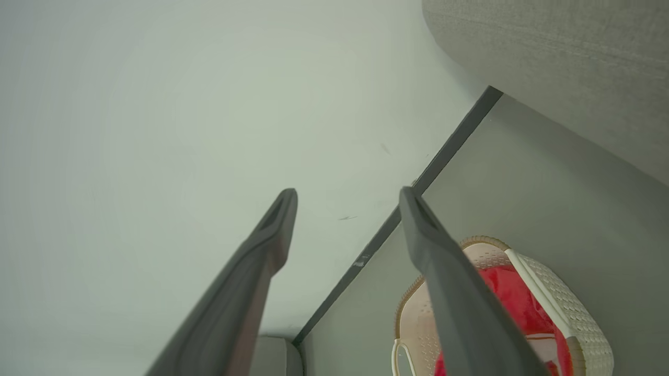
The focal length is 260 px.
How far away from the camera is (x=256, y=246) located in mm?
80

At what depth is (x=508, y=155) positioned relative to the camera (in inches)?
20.86

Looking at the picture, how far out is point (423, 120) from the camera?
0.591m

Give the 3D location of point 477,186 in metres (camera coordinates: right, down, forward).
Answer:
(0.318, 0.004, 0.578)

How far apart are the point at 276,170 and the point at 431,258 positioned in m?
0.583

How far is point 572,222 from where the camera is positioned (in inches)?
15.58

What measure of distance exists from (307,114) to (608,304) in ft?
1.871

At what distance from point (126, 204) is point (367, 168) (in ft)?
2.021

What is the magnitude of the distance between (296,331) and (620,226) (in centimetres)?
122.6

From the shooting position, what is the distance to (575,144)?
0.420 m

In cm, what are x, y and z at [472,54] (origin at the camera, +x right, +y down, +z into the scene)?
(16.8, -15.9, 31.4)

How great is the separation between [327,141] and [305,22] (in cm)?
23.9

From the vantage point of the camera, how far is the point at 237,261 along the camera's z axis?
0.074 m

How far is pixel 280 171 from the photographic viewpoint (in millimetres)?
633

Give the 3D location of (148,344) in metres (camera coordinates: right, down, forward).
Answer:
(-0.857, 0.734, 1.133)

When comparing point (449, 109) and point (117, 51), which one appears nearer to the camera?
point (117, 51)

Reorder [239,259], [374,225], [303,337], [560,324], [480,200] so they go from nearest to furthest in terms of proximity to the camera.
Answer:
[239,259] → [560,324] → [480,200] → [374,225] → [303,337]

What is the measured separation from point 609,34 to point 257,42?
46.2 cm

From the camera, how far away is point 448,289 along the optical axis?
6.8 centimetres

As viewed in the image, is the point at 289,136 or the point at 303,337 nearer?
the point at 289,136

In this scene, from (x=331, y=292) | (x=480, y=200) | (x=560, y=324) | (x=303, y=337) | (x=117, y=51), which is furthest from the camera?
(x=303, y=337)

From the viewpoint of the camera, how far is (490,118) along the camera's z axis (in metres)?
0.593

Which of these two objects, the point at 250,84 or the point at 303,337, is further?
the point at 303,337
